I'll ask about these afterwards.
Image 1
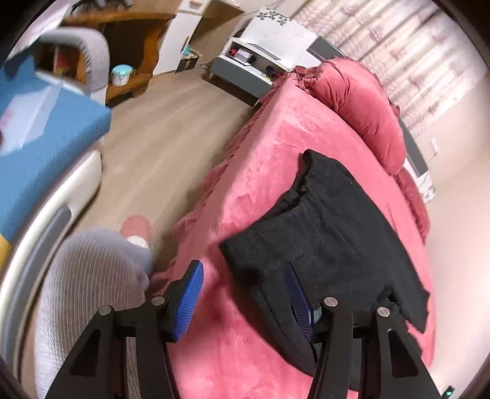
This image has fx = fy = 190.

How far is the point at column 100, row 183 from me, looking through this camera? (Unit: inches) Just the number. 21.9
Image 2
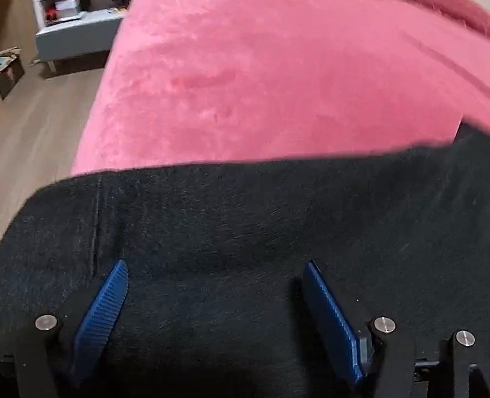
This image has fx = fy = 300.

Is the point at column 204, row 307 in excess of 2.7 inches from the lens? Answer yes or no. Yes
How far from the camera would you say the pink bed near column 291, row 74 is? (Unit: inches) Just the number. 11.7
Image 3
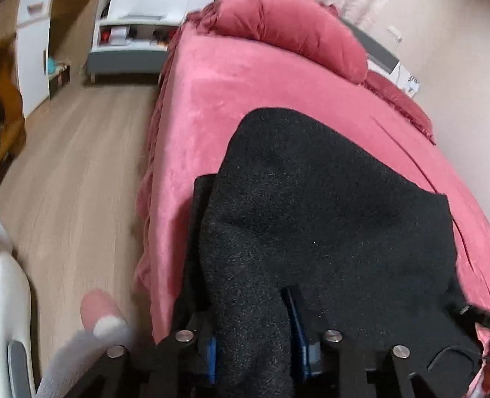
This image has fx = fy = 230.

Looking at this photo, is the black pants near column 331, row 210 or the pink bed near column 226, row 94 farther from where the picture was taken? pink bed
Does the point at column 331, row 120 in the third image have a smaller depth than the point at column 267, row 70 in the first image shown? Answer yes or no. Yes
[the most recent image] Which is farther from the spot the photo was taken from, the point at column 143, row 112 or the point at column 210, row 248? point at column 143, row 112
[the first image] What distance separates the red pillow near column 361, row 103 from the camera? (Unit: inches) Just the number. 28.8
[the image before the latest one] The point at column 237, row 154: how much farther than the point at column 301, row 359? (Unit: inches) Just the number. 4.7
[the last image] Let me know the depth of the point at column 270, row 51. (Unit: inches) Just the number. 28.3
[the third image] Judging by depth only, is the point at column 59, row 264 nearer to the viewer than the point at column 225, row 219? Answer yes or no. No
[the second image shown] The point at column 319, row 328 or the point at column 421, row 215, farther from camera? point at column 421, row 215
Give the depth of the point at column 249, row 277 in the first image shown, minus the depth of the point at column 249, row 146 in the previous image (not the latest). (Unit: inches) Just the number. -2.2
